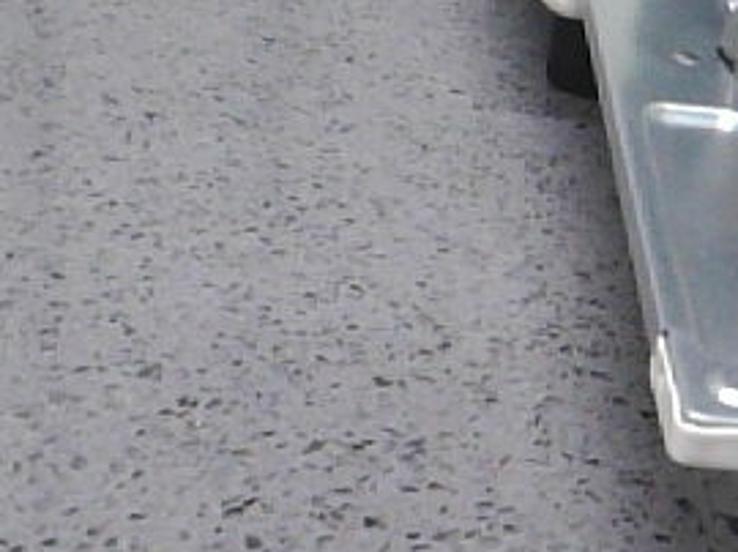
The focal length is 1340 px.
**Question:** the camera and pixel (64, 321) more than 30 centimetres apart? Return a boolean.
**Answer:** false

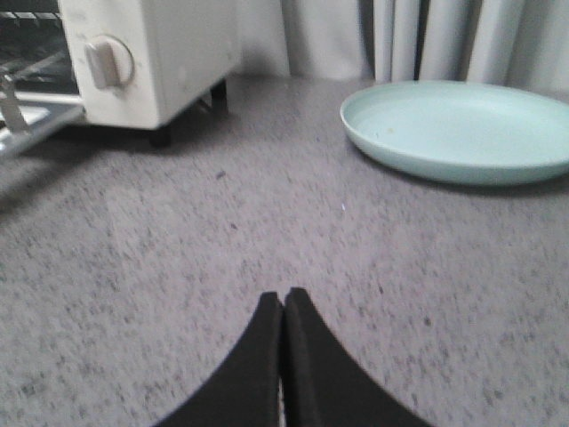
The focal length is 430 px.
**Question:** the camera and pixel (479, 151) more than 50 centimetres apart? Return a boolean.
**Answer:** false

